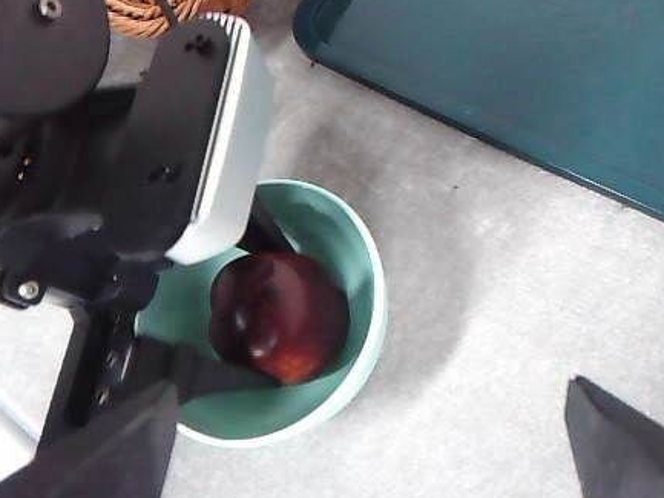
Would you say the spot at (120, 169) lies more than 400 mm from where the camera is? Yes or no? -> no
Estimate how far the bowl near (356, 273) lies from the counter near (526, 374) in the physical scene. Use mm. -> 91
Range to the counter near (526, 374) (mm)? -> 310
From where this photo was taken, how far away is the spot at (608, 94) (mm)? -> 333
Estimate the true distance between the spot at (120, 169) and the spot at (583, 89). Use mm. -> 236
I'd like the distance from the camera to the bowl near (356, 273). Use mm. -> 332
I need the actual distance from the spot at (608, 94) to the spot at (359, 451), not the on-screen one. Use mm. -> 211
